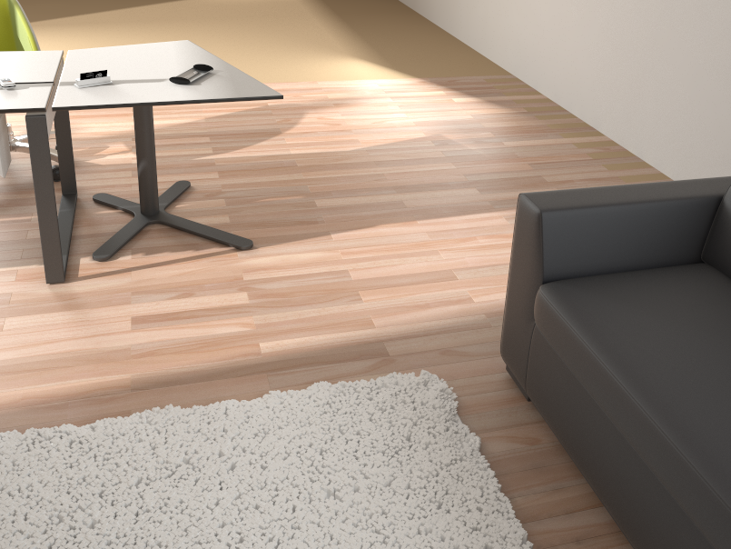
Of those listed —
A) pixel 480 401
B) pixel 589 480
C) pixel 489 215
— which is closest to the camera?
pixel 589 480

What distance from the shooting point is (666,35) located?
409 cm

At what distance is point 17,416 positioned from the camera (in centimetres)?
246

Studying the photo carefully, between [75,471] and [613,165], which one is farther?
[613,165]

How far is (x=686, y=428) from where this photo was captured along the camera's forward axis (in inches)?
69.3

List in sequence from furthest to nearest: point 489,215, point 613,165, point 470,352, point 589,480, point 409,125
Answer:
point 409,125
point 613,165
point 489,215
point 470,352
point 589,480

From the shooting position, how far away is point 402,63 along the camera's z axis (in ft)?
20.0

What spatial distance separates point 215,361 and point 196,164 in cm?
171

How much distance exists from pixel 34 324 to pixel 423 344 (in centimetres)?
134

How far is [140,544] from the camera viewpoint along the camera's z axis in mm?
2025

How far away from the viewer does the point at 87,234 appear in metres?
3.44

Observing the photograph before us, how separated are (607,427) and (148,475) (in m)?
1.20

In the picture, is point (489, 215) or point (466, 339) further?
point (489, 215)

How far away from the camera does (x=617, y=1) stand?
14.7 ft

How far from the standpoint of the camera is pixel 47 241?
9.83ft

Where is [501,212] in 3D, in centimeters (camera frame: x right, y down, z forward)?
(65, -29, 378)

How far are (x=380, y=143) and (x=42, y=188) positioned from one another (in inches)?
82.8

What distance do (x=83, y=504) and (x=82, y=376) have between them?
58 centimetres

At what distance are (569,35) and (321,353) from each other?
10.8ft

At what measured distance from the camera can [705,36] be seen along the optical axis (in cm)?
380

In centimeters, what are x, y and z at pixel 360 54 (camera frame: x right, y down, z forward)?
(-5, -176, 627)

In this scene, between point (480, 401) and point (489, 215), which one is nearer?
point (480, 401)

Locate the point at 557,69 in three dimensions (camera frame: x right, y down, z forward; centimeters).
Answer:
(131, -139, 527)
